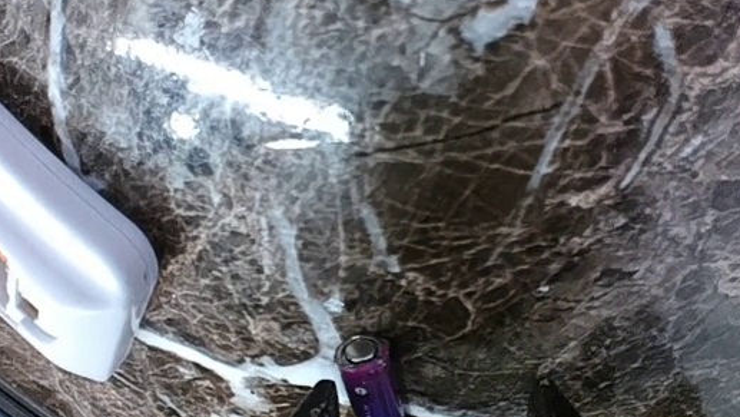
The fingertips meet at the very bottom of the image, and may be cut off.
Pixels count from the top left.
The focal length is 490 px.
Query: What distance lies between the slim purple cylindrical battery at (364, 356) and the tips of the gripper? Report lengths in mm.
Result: 20 millimeters, roughly.
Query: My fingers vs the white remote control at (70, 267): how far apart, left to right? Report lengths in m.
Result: Something like 0.065 meters to the left.
